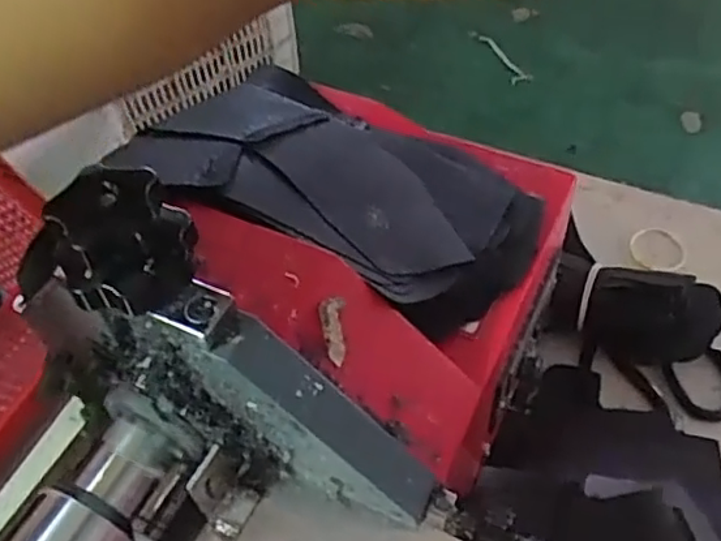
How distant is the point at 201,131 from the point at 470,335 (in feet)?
0.560

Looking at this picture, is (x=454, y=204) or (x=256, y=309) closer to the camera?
(x=256, y=309)

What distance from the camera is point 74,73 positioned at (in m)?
0.225

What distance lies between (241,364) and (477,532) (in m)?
0.133

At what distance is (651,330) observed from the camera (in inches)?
20.96

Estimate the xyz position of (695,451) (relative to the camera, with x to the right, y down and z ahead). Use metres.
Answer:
(0.227, 0.123, 0.502)

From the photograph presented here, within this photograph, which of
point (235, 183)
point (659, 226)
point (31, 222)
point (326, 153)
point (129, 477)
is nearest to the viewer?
point (129, 477)

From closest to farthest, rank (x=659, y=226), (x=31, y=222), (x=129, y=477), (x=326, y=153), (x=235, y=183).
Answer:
(x=129, y=477) → (x=235, y=183) → (x=326, y=153) → (x=31, y=222) → (x=659, y=226)

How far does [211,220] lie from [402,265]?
0.290 feet

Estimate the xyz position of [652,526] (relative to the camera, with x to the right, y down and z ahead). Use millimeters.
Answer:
(159, 139, 404)

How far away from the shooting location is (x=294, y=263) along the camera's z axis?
1.029 ft

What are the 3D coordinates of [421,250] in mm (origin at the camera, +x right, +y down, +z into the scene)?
(29, -9, 355)

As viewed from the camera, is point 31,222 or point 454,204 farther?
point 31,222

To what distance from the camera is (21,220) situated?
577 millimetres

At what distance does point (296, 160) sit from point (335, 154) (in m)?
0.028

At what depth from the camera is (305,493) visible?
319 mm

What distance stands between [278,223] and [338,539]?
136 mm

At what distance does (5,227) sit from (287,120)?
1.017 ft

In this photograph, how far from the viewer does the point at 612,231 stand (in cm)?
64.3

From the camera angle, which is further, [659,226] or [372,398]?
[659,226]

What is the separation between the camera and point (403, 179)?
1.307 ft

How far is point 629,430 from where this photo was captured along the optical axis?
1.703 feet

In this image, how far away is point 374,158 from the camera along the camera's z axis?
39.9 cm
